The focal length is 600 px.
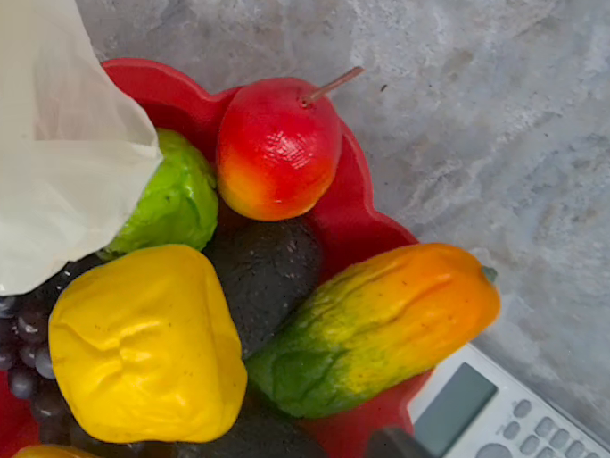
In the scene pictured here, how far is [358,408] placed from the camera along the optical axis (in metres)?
0.33

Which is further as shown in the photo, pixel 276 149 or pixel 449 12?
pixel 449 12

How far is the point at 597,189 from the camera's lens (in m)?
0.39

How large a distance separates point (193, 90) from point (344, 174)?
0.262ft

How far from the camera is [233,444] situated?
30.1cm

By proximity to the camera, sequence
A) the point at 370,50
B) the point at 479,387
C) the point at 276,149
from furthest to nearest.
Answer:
the point at 479,387, the point at 370,50, the point at 276,149

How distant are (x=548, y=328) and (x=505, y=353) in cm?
2.5

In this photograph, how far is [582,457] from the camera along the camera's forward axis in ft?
1.32

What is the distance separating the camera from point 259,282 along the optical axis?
296 mm

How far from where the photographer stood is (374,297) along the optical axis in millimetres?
289

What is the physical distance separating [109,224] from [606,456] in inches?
12.84

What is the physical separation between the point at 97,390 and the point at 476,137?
9.38 inches

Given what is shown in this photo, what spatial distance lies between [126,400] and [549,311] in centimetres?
25.4

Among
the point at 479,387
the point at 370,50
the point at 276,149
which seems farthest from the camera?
the point at 479,387

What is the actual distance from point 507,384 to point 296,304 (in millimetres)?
130

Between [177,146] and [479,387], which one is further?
[479,387]

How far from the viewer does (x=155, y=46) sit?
30.8cm

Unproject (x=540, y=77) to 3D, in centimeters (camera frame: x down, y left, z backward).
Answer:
(-7.7, -11.3, -36.9)

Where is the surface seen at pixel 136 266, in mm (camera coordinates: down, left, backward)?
(15, 65, -236)

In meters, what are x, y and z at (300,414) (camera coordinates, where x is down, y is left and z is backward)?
(0.081, 0.007, -0.322)

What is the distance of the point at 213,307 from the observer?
0.25 meters

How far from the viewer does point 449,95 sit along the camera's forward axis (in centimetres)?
35.8
